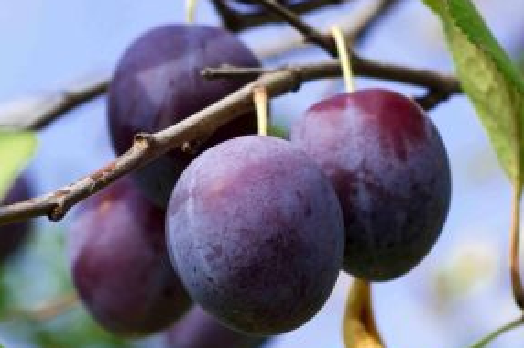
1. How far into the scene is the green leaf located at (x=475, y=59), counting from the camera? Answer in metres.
0.447 metres or so.
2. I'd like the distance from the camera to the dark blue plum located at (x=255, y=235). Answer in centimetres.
That's 39.8 centimetres.
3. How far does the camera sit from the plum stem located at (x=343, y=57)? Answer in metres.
Looks like 0.453 metres.
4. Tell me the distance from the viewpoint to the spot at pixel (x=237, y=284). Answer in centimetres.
40.0 centimetres from the camera.
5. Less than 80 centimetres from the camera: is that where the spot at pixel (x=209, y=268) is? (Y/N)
Y.
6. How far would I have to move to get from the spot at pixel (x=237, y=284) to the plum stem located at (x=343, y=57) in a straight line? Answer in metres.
That's roughly 0.075 metres.
